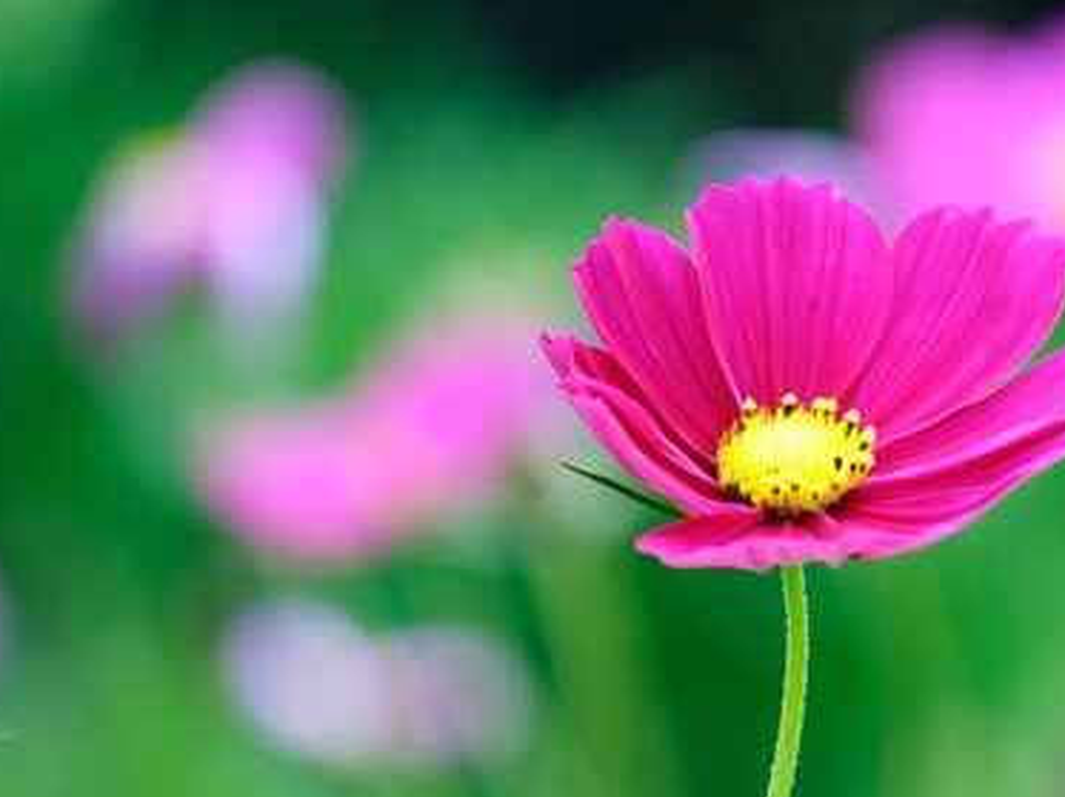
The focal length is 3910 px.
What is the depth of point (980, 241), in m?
0.409
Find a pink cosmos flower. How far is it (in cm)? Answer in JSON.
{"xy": [829, 372], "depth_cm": 42.0}
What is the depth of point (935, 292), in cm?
41.0
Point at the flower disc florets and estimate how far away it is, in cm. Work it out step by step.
Location: (795, 455)
Edge pixels: (720, 464), (872, 447)
Apparent size = sqrt((872 - 720)**2 + (464 - 447)**2) = 153 px
True size ~ 1.6 cm
Distance = focal length * true size / apparent size = 3910 * 1.6 / 153 = 40.9 cm
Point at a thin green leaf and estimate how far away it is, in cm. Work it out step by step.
Location: (623, 489)
Edge pixels: (563, 464), (683, 515)
Apparent size = sqrt((683 - 563)**2 + (515 - 464)**2) = 130 px
True size ~ 1.3 cm
Distance = focal length * true size / apparent size = 3910 * 1.3 / 130 = 39.1 cm
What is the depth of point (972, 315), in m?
0.409
